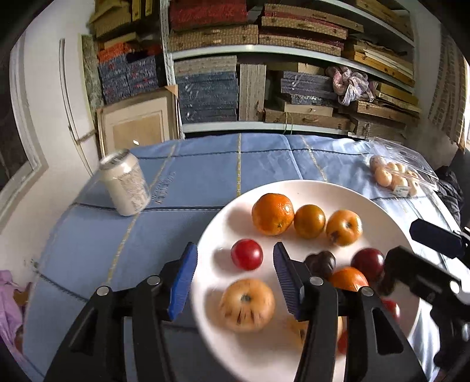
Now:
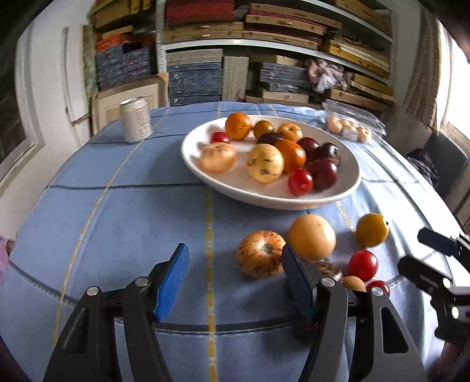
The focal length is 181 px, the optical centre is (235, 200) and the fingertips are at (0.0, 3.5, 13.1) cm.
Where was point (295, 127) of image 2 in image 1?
[355, 218]
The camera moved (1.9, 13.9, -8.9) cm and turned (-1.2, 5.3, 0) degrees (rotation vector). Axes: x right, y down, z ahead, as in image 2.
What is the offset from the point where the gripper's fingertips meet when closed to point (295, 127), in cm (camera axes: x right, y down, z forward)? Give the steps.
Same point in image 1: (355, 218)
Lens distortion: too large to triangulate
Estimated depth ≈ 27.2 cm
Right of the camera ≈ 10.0 cm
Down from the camera ≈ -12.2 cm
From the fingertips = (right, down, depth) - fingertips = (10.0, -12.2, 27.2) - (0.0, 3.5, 13.1) = (10.0, -15.7, 14.1) cm
If I closed now, would that point be between the fingertips? no
